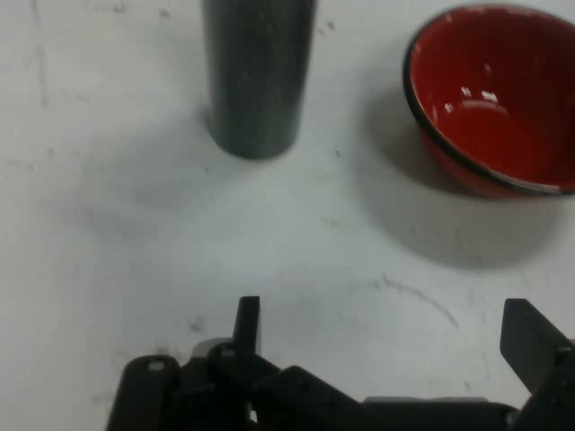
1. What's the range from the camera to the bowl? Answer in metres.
0.406 metres
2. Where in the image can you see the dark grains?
I don't see the dark grains anywhere in the frame.
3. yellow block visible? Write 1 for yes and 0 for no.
0
